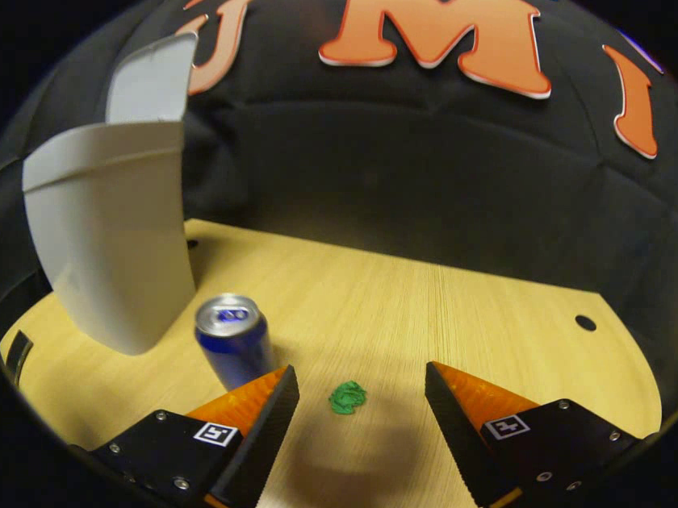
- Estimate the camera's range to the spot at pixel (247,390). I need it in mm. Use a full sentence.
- In camera coordinates, the spot at pixel (247,390) has a depth of 104 millimeters.
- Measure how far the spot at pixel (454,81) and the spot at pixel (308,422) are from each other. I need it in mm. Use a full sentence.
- From the spot at pixel (454,81) to the spot at pixel (308,422) it is 635 millimeters.
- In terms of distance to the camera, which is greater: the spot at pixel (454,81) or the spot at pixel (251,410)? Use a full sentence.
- In terms of distance to the camera, between the spot at pixel (454,81) and the spot at pixel (251,410) the larger belongs to the spot at pixel (454,81).
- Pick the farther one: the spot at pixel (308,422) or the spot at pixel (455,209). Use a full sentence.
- Of the spot at pixel (308,422) and the spot at pixel (455,209), the more remote from the camera is the spot at pixel (455,209).
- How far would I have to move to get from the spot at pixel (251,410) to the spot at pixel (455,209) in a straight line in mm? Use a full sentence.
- The distance from the spot at pixel (251,410) to the spot at pixel (455,209) is 543 millimeters.
